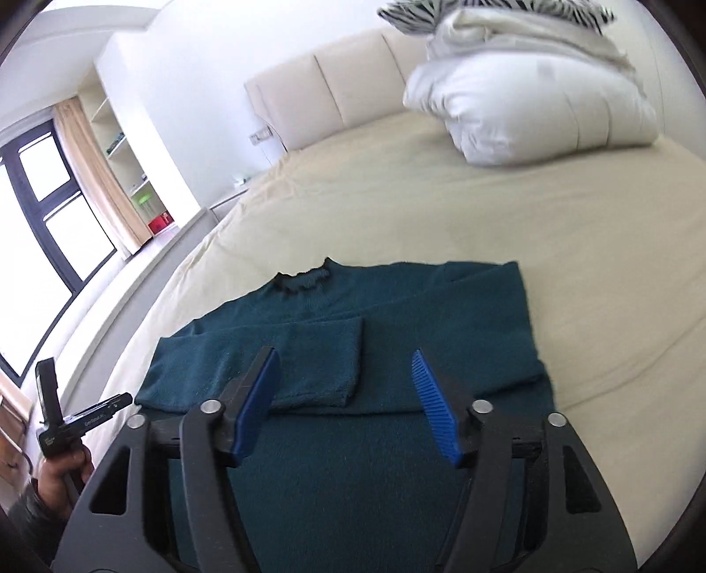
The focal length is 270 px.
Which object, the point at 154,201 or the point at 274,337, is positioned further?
the point at 154,201

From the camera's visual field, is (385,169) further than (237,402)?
Yes

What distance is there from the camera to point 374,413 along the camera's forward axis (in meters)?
0.20

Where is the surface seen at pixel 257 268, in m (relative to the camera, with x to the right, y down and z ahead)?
(-0.159, -0.030, 0.474)

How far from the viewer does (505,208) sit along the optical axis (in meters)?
0.34

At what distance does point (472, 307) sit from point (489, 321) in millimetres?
24

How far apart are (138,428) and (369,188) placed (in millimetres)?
596

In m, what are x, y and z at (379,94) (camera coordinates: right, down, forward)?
(0.194, -1.119, 1.321)

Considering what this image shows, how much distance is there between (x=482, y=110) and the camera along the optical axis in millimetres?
382

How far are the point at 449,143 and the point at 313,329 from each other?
68.2 centimetres

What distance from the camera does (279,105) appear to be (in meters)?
1.44

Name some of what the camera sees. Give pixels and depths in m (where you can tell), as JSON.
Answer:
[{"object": "dark green sweater", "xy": [397, 334], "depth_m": 0.247}, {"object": "puffy white duvet", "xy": [529, 102], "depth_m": 0.331}, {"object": "big window", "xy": [39, 194]}, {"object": "curtain", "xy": [102, 176]}]

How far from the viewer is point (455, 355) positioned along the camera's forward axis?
20.8cm

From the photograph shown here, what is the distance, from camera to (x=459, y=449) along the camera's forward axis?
0.195 feet

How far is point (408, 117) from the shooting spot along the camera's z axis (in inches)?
46.84

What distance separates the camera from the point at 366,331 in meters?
0.27

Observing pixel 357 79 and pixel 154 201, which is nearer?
pixel 357 79

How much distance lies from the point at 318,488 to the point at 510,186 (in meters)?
0.48
